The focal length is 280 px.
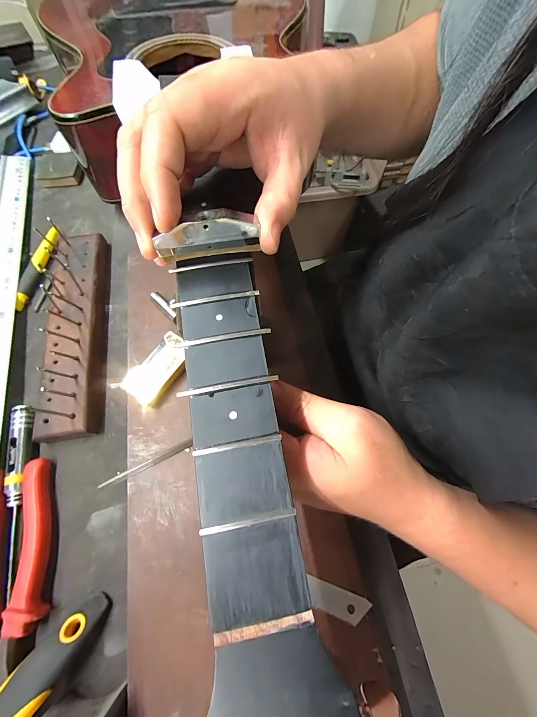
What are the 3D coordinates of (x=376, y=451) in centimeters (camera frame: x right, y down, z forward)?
(6.4, 5.5, 16.3)

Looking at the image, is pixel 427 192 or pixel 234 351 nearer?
pixel 234 351

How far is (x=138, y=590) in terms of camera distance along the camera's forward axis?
20.8 cm

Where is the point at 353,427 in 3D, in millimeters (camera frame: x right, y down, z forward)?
(51, 41, 165)

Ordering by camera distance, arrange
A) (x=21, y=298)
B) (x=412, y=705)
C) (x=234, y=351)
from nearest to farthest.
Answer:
(x=234, y=351)
(x=412, y=705)
(x=21, y=298)

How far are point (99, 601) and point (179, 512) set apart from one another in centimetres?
8.9

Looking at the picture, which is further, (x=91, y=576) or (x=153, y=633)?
(x=91, y=576)

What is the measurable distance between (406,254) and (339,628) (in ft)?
0.95

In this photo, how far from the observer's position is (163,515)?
22.4cm

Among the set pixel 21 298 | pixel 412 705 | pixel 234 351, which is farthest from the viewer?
pixel 21 298

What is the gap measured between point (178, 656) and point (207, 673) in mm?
24

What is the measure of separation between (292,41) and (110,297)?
0.42 m

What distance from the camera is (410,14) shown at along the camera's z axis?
74.0 cm

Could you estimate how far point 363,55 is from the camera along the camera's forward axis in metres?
0.22

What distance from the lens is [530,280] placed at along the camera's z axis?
12.5 centimetres

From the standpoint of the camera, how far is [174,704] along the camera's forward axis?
0.587 feet

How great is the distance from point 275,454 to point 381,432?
73 millimetres

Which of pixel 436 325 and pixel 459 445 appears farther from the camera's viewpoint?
pixel 459 445

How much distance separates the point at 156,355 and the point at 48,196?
1.140 feet

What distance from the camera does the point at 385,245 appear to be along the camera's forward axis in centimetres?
24.9

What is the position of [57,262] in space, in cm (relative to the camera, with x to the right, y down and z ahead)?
(-24.6, -11.2, 32.2)

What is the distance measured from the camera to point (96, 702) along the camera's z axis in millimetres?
193

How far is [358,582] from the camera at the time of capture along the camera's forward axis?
0.21 meters
